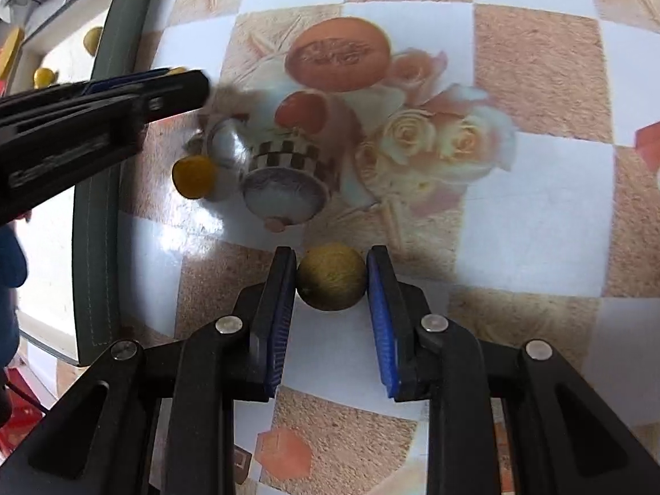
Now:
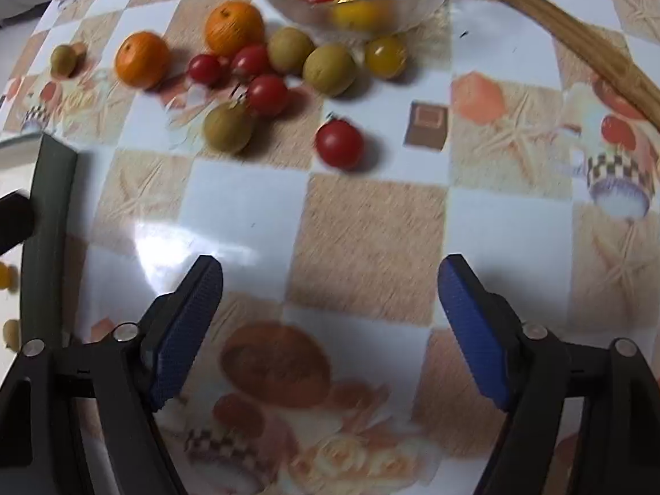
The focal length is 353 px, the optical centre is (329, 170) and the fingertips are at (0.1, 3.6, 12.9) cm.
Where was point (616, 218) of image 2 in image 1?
out of view
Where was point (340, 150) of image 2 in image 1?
out of view
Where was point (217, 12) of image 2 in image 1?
out of view
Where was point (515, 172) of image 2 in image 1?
out of view
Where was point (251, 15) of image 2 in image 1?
out of view
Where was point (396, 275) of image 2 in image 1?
out of view
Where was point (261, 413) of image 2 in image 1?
[324, 102]
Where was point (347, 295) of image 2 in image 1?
out of view
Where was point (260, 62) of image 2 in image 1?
out of view
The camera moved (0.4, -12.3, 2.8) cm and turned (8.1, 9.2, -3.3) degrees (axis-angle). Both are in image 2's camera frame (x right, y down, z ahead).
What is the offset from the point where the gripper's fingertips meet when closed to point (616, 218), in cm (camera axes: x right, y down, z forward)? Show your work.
In image 1: out of view, so can't triangulate
Estimated depth ≈ 13.5 cm
Right of the camera ≈ 14.7 cm
Down from the camera ≈ 2.5 cm
Offset = (right, down, depth) − fingertips = (14.7, 2.5, 13.5) − (0.1, 3.6, 12.9) = (14.6, -1.1, 0.6) cm
Would the fingertips close on that exact spot? no
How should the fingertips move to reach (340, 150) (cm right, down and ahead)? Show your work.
In image 1: out of view, so can't triangulate
Estimated depth ≈ 15.3 cm
Right of the camera = (x − centre x) × depth / focal length = (340 − 329) × 15.3 / 353 = 0.5 cm
Down from the camera = (y − centre y) × depth / focal length = (150 − 170) × 15.3 / 353 = -0.9 cm
Offset = (right, down, depth) − fingertips = (0.5, -0.9, 15.3) − (0.1, 3.6, 12.9) = (0.4, -4.5, 2.4) cm
Would the fingertips close on that exact spot? no
